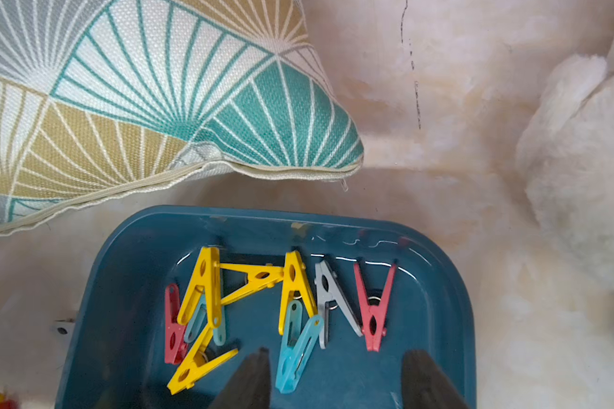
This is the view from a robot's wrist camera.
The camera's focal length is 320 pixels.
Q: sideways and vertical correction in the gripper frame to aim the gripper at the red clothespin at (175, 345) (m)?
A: left: 0.124 m / down: 0.121 m
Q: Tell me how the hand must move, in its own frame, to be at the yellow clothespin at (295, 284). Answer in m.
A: left: 0.029 m / down: 0.074 m / forward: 0.124 m
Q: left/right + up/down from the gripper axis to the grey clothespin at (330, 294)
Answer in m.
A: left: 0.002 m / down: 0.077 m
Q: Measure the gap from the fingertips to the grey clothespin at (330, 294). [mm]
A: ~140 mm
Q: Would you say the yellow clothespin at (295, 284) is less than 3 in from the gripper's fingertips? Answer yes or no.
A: no
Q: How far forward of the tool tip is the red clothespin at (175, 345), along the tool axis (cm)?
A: ~11.0 cm
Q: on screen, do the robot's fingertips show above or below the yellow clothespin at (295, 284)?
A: below
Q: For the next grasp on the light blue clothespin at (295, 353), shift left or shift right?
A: left
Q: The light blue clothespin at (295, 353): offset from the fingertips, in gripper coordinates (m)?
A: left: 0.027 m / down: 0.106 m / forward: 0.093 m
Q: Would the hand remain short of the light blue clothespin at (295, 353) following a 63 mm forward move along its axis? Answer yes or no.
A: yes
